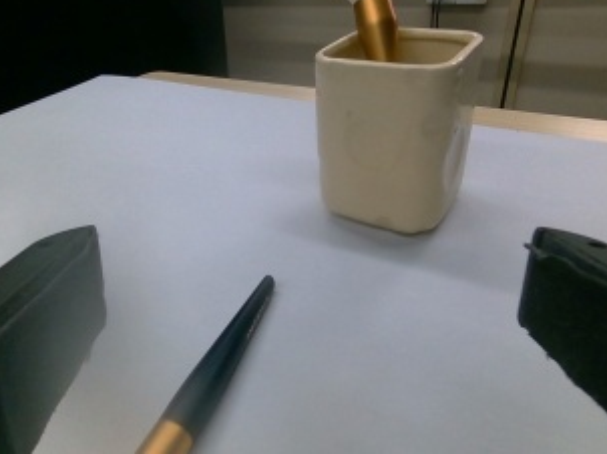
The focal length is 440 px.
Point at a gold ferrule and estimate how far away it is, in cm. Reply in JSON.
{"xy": [372, 7], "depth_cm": 26.8}
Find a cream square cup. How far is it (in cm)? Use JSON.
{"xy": [394, 107], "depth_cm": 23.1}
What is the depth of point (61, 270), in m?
0.074
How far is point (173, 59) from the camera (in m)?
1.382
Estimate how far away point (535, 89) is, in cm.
132.2
